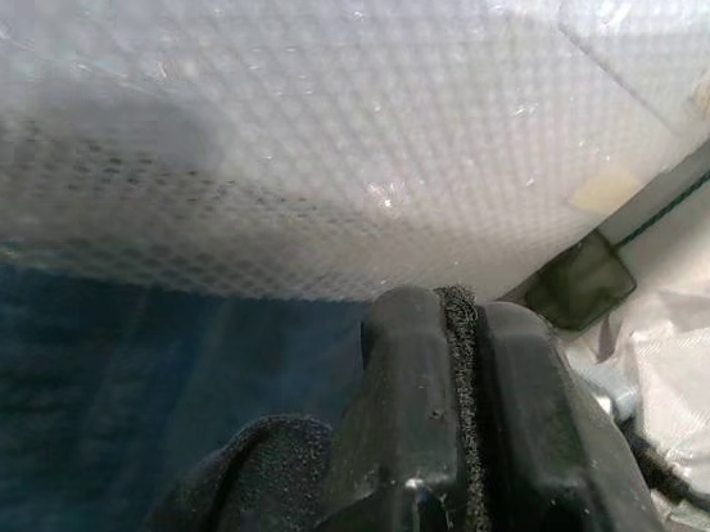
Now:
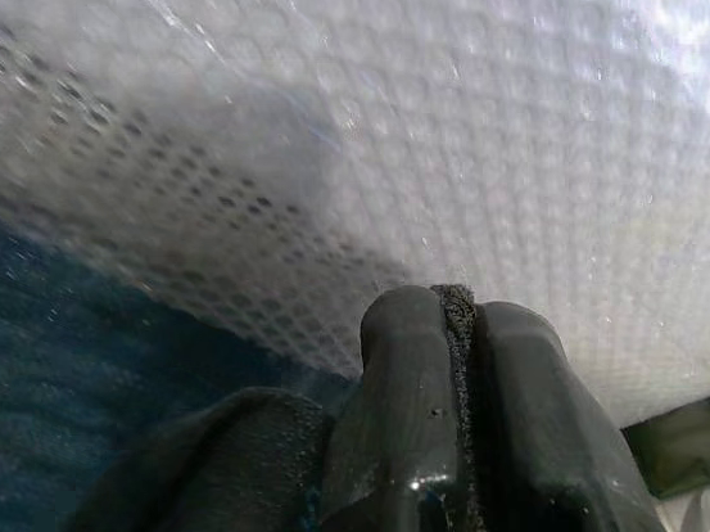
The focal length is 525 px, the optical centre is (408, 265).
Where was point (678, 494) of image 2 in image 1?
[592, 322]
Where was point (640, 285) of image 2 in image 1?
[473, 149]
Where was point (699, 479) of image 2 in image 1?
[605, 306]
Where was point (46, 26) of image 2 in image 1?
out of view
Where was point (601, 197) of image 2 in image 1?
[405, 82]
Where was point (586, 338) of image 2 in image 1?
[450, 207]
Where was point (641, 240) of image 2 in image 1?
[456, 111]
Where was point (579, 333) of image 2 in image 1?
[442, 203]
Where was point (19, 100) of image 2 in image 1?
out of view
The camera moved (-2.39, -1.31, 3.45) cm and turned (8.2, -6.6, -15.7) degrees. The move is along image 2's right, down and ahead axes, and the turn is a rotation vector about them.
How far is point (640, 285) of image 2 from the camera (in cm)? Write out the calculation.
Same point in image 1: (473, 149)
Lens distortion: small
Corrected for the turn = (473, 149) rotated by (-8.2, 6.6, 15.7) degrees = (552, 253)
Disparity in x = 552 - 640 = -88 px
Pixels from centre = 552 - 408 = 144 px
Depth = (focal length · move right - pixels from centre · move ahead) / disparity = (525 · (-2.39) - 144 · 3.45) / (-88) = (-1254.75 - 496.8) / (-88) = -1751.55 / (-88) = 19.9 cm
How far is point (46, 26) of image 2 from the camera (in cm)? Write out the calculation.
Same point in image 1: out of view, so can't triangulate
Depth ≈ 10.8 cm
